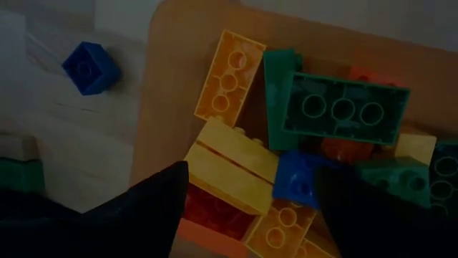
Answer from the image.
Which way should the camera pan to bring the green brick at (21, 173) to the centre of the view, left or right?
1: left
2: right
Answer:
1
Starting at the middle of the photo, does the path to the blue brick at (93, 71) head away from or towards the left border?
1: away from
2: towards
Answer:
2
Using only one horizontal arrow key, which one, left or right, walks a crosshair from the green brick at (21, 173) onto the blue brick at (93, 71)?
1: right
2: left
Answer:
1
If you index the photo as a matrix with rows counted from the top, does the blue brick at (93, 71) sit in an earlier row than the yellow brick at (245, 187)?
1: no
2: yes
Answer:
2
